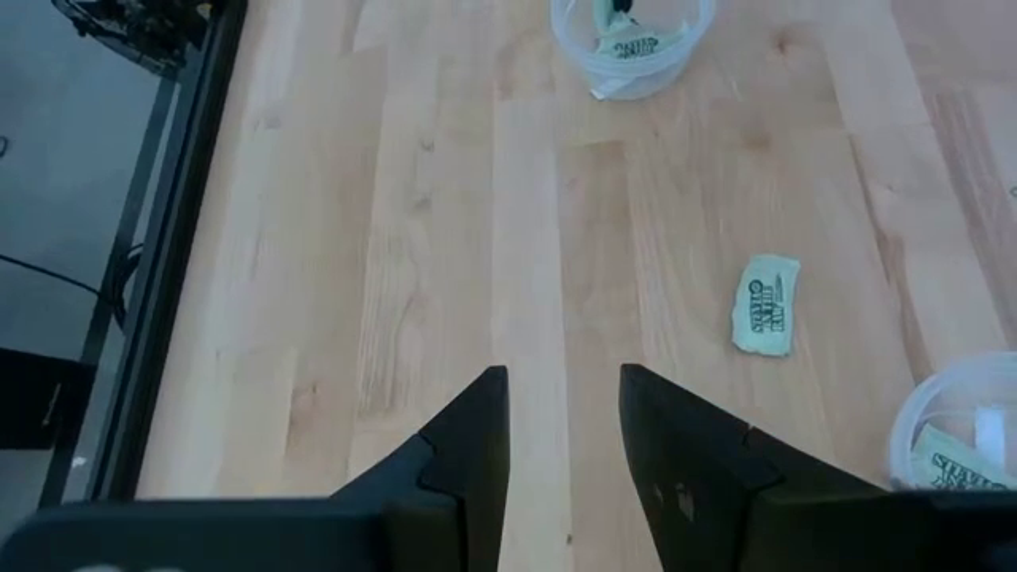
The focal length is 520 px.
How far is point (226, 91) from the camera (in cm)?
45.8
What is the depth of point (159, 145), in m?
1.733
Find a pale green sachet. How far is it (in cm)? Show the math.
Location: (765, 296)
Edges: (759, 352), (769, 254)
Apparent size = √((769 − 759)² + (352 − 254)²) = 99 px
Actual size ≈ 5.9 cm
Distance = focal length × actual size / apparent size = 520 × 5.9 / 99 = 31.0 cm
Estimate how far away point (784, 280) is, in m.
0.298
